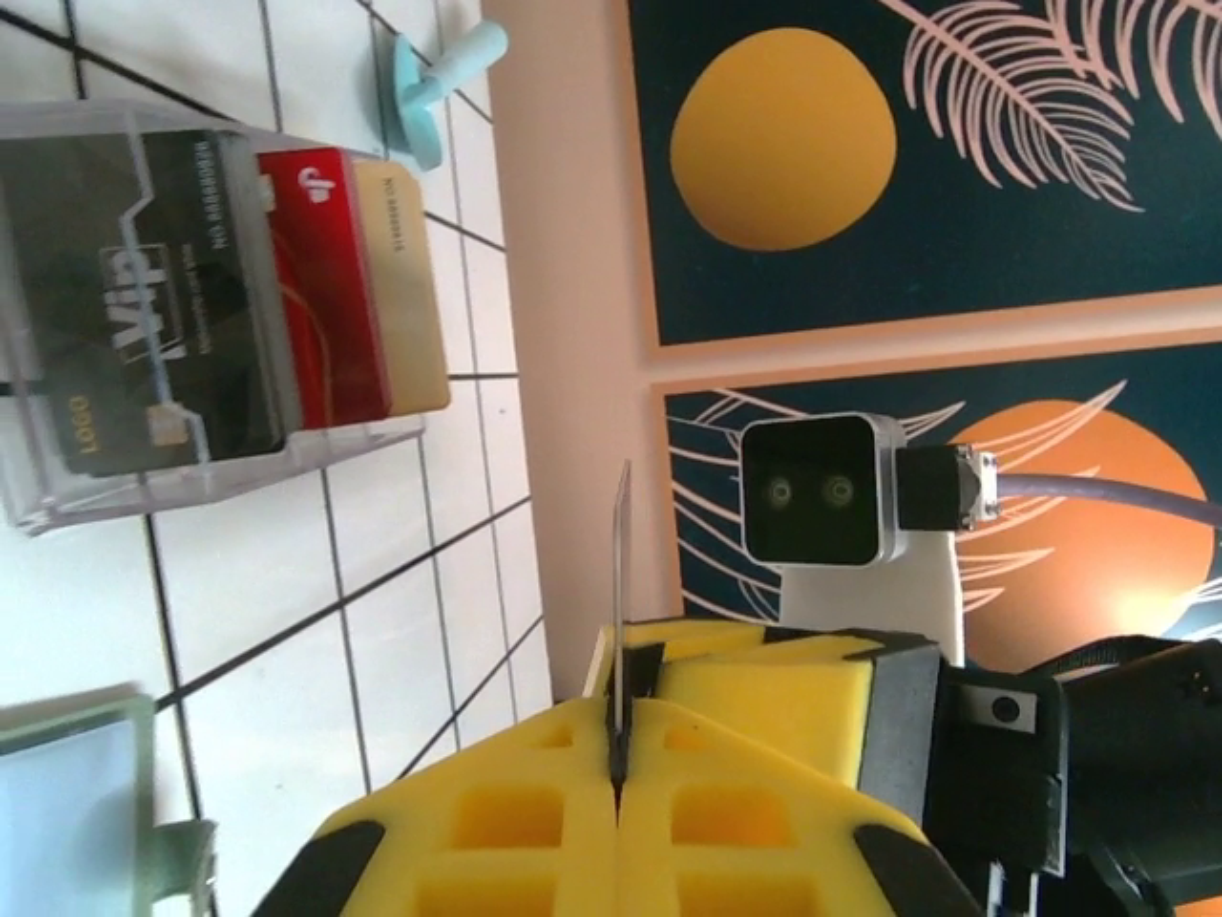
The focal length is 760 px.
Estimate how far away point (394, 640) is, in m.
0.385
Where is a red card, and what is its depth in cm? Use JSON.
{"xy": [316, 220], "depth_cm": 23.6}
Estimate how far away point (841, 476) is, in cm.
20.7
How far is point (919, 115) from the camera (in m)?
0.595
